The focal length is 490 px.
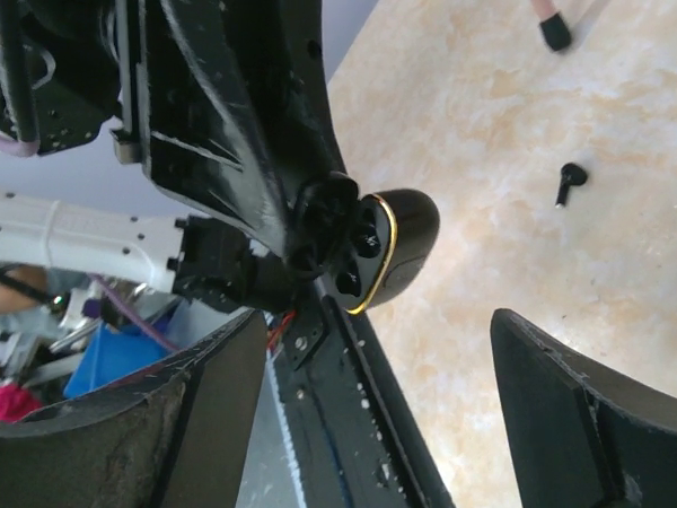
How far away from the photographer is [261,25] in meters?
0.21

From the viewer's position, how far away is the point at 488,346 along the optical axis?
35.0 cm

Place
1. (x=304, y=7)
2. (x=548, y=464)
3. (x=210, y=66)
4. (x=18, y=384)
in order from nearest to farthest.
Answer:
(x=548, y=464)
(x=210, y=66)
(x=304, y=7)
(x=18, y=384)

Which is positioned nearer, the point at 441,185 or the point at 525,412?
the point at 525,412

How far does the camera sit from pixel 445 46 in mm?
503

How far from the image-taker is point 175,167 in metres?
0.21

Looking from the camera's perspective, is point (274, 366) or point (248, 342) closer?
point (248, 342)

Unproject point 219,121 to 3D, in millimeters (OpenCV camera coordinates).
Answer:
(-45, -51, 193)

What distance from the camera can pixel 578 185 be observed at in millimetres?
321

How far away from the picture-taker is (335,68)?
0.75 meters

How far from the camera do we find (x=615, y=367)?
10.60 inches

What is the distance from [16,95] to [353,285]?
0.443ft

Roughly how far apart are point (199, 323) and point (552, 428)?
2.609 ft

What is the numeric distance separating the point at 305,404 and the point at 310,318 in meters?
0.09

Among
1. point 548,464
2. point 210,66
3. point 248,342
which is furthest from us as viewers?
point 210,66

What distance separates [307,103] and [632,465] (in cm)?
16.9

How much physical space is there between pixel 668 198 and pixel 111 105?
33.1cm

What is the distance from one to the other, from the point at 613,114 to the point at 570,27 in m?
0.10

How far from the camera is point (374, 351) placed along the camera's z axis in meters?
0.46

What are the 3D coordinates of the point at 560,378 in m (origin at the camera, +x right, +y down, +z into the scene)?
(0.042, 0.024, 0.088)

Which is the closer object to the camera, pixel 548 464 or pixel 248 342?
pixel 548 464

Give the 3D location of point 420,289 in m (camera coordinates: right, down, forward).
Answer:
(0.073, 0.031, 0.428)

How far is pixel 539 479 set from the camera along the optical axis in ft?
0.32
